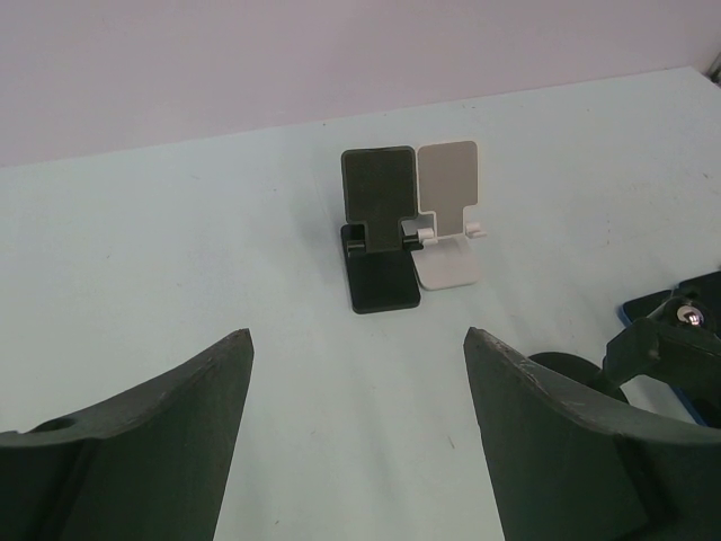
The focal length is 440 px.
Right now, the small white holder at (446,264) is 0.335 m from the gripper tips.
